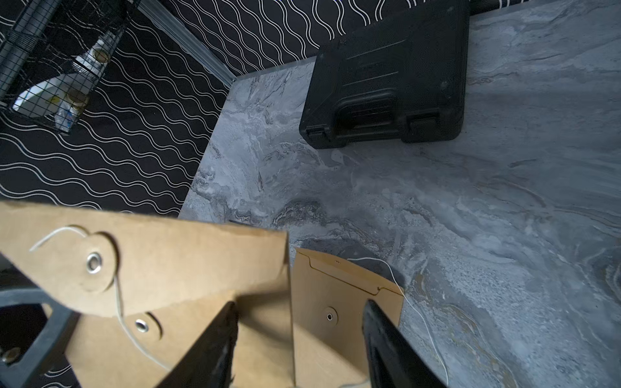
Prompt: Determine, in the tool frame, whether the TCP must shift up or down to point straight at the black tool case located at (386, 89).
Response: up

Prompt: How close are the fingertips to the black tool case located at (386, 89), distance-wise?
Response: 305 millimeters

